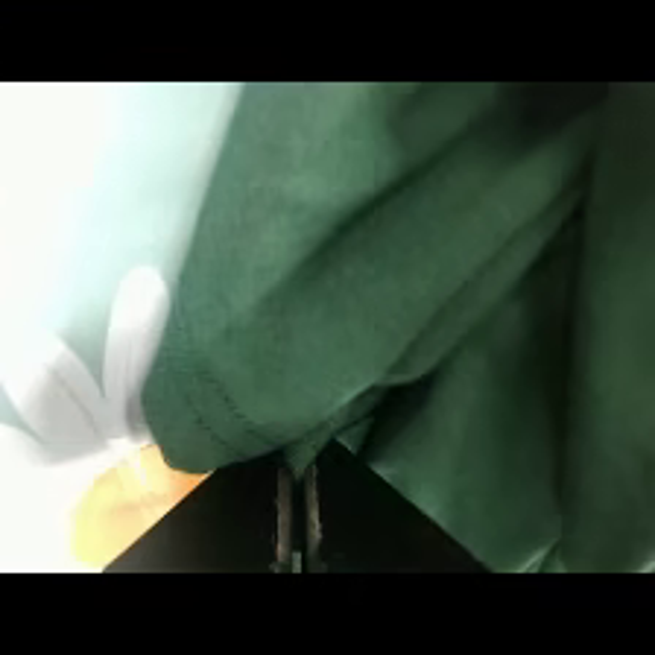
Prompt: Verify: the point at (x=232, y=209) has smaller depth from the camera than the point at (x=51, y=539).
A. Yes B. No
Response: A. Yes

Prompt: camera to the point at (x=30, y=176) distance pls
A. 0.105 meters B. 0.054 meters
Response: A. 0.105 meters

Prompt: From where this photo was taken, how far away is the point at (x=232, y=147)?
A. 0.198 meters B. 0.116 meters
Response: B. 0.116 meters

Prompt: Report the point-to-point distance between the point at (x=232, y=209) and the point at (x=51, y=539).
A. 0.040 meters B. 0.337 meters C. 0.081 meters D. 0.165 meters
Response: C. 0.081 meters

